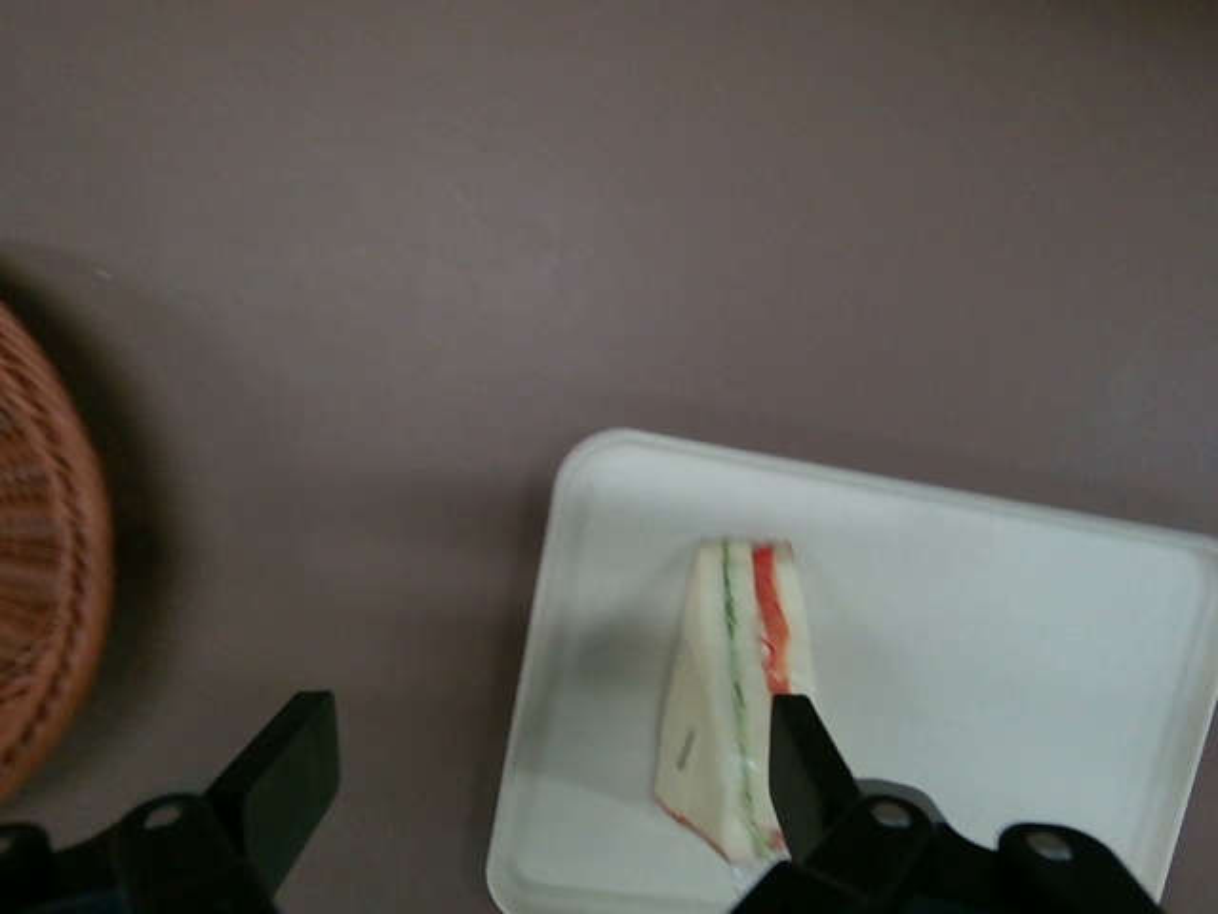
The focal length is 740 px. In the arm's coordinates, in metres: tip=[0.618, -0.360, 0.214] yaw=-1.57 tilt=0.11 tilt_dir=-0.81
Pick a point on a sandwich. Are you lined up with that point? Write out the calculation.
Sandwich: at (733, 694)
Spot straight below the gripper: (553, 537)
Gap right in the picture ≈ 0.077 m
Gap up in the picture ≈ -0.062 m
Picture right, in the arm's axes = (cos(yaw), sin(yaw)) = (cos(-1.57), sin(-1.57)) = (0.001, -1.000)
Picture up, in the arm's axes = (-sin(yaw), cos(yaw)) = (1.000, 0.001)
Move = gap right × picture right + gap up × picture up = 0.077 × (0.001, -1.000) + (-0.062) × (1.000, 0.001) = (-0.062, -0.077) m
Target = tip + move = (0.618, -0.360) + (-0.062, -0.077) = (0.556, -0.437) m
Length of the move = √((-0.062)² + (-0.077)²) = 0.099 m
Lined up (within 0.02 m)? 0.099 ≥ 0.02, so no
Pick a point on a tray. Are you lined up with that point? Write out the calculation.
Tray: at (990, 629)
Spot straight below the gripper: (553, 537)
Gap right in the picture ≈ 0.233 m
Gap up in the picture ≈ -0.057 m
Picture right, in the arm's axes = (cos(yaw), sin(yaw)) = (cos(-1.57), sin(-1.57)) = (0.001, -1.000)
Picture up, in the arm's axes = (-sin(yaw), cos(yaw)) = (1.000, 0.001)
Move = gap right × picture right + gap up × picture up = 0.233 × (0.001, -1.000) + (-0.057) × (1.000, 0.001) = (-0.057, -0.233) m
Target = tip + move = (0.618, -0.360) + (-0.057, -0.233) = (0.561, -0.593) m
Length of the move = √((-0.057)² + (-0.233)²) = 0.240 m
Lined up (within 0.02 m)? 0.240 ≥ 0.02, so no
